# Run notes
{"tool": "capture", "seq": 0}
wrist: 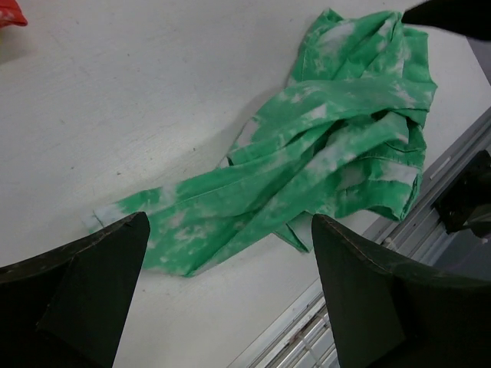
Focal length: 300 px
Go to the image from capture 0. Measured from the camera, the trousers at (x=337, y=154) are 30.1 centimetres away.
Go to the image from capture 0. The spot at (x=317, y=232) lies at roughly 14.2 centimetres from the camera.
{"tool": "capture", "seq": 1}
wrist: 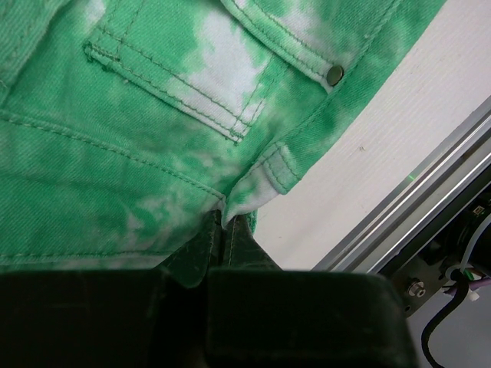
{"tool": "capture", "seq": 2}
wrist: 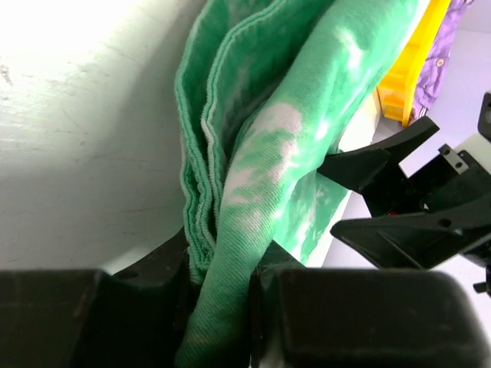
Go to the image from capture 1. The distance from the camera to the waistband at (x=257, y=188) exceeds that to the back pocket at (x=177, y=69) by 2.7 centimetres.
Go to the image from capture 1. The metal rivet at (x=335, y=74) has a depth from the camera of 13.0 centimetres.
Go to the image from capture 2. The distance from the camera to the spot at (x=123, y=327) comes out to 5.0 centimetres.
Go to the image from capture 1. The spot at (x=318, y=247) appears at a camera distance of 19.7 centimetres.
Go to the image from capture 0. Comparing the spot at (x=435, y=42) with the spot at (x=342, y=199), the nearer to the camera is the spot at (x=342, y=199).
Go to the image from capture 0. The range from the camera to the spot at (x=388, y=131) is 31.6 centimetres.
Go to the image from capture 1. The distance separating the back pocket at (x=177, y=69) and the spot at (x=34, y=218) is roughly 7.7 centimetres.
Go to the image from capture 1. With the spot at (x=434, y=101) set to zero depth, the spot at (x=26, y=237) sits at -6.2 centimetres.
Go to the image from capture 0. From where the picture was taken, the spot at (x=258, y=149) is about 33.6 centimetres away.
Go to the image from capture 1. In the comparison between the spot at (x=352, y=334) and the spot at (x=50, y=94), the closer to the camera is the spot at (x=352, y=334).
